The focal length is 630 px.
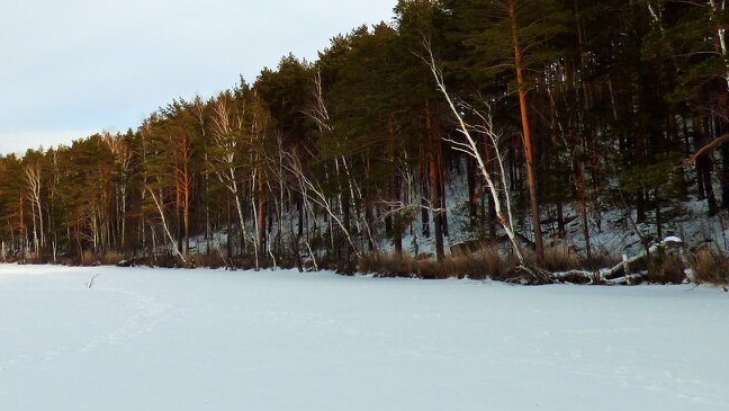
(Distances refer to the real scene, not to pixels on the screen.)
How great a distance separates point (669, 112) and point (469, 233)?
979cm

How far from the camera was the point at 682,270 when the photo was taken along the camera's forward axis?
58.6ft

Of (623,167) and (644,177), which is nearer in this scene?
(644,177)

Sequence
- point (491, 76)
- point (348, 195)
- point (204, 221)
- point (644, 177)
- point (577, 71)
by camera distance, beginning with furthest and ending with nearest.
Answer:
1. point (204, 221)
2. point (348, 195)
3. point (577, 71)
4. point (491, 76)
5. point (644, 177)

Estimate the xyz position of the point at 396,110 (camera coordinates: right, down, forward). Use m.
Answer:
(1.24, -3.91, 26.08)

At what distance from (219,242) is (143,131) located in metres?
10.5

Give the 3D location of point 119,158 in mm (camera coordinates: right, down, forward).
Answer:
(-19753, -3747, 48939)

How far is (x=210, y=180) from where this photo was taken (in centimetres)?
4055

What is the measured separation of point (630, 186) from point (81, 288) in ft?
55.6

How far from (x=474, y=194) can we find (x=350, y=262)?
270 inches

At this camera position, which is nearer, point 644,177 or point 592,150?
point 644,177

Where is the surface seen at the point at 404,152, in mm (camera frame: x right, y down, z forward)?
(1724, -2460, 29263)

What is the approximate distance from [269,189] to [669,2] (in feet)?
73.9

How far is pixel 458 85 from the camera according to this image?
26.4 meters

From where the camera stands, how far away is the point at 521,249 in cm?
2232

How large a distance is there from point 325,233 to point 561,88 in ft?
52.3

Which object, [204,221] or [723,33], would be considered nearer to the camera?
[723,33]

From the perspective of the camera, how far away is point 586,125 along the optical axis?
26819mm

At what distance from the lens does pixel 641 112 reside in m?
23.9

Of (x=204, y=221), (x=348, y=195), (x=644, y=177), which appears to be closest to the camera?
(x=644, y=177)

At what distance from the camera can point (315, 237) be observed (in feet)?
120

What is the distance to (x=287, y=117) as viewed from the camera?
42369 mm

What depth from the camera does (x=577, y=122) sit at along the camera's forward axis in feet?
87.7
